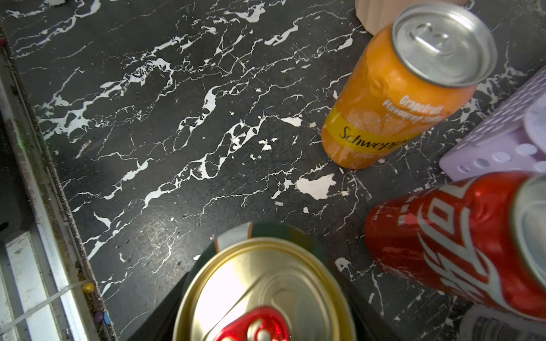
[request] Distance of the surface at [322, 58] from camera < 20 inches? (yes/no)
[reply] Yes
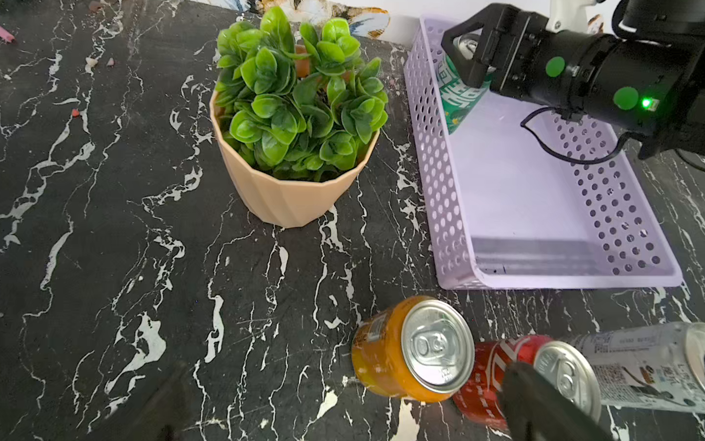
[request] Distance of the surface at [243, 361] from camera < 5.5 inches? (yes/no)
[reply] No
